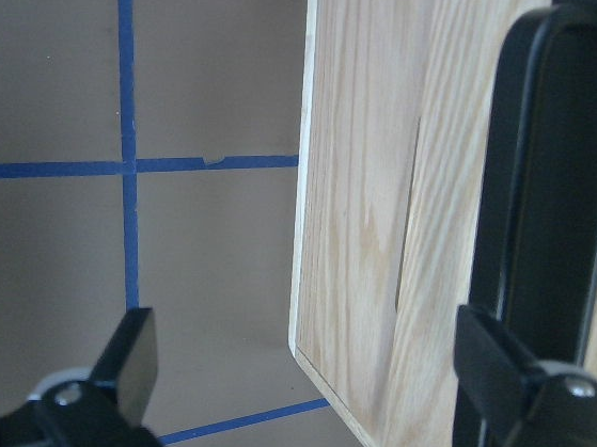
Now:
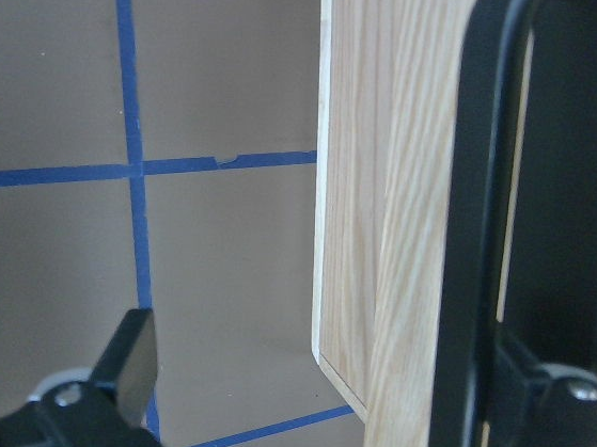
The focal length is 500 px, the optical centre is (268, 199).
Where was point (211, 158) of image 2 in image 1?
[200, 158]
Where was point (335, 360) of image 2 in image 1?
[310, 351]
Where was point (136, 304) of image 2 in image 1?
[123, 295]
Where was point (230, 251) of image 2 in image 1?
[214, 247]
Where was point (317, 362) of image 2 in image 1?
[293, 354]
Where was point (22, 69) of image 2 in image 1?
[26, 69]
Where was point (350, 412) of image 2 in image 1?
[326, 405]
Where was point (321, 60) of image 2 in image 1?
[304, 71]
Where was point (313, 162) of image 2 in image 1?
[294, 166]
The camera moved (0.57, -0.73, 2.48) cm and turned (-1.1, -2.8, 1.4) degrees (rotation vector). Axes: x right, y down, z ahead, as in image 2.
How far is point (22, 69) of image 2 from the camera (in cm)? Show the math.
In image 1: (26, 69)
Lens distortion: small
Without the rotation = (26, 69) rotated by (1.1, 2.8, -1.4) degrees = (51, 67)
Disparity in x = 51 − 22 = 29 px
Pixels from centre = 51 − 268 = -217 px
Depth = (focal length × move right − pixels from centre × move ahead) ÷ disparity = (500 × 0.57 − (-217) × 2.48) ÷ 29 = (285 − (-538.16)) ÷ 29 = 823.16 ÷ 29 = 28.4 cm
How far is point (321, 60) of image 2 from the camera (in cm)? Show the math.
In image 1: (304, 71)
Lens distortion: small
Without the rotation = (304, 71) rotated by (1.1, 2.8, -1.4) degrees = (326, 59)
Disparity in x = 326 − 321 = 5 px, too small to triangulate
Estimated depth ≈ 35.0 cm
